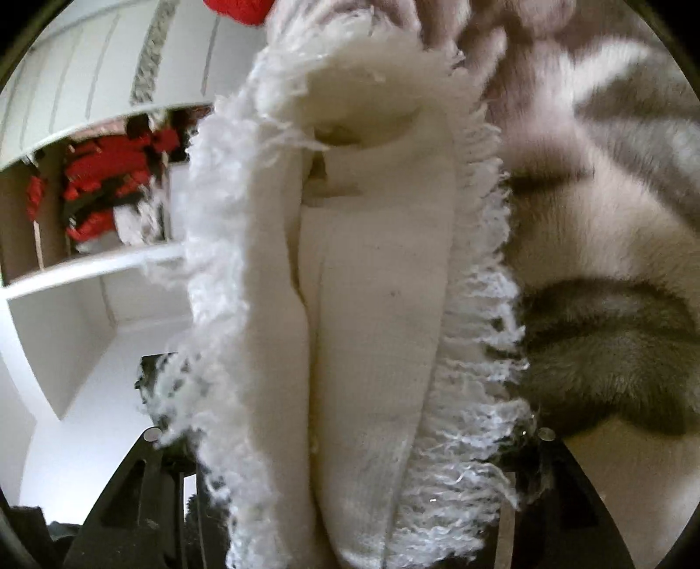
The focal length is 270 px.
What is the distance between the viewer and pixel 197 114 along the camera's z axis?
1063 millimetres

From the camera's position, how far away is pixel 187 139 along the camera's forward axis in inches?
45.36
